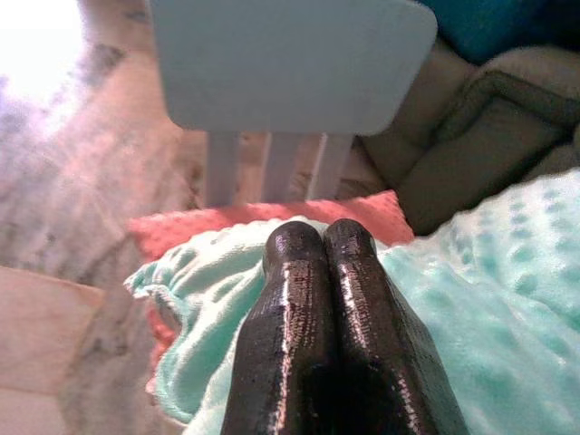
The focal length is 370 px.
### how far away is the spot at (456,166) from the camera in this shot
Around 0.906 metres.

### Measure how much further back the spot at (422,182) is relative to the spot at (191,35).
Around 0.602 metres.

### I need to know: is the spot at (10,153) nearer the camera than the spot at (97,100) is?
Yes.

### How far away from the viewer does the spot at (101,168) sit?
Around 0.985 metres.

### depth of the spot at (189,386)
Around 0.122 metres.

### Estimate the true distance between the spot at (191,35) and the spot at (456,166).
Around 0.721 metres.

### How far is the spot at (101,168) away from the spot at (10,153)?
Around 0.217 metres.

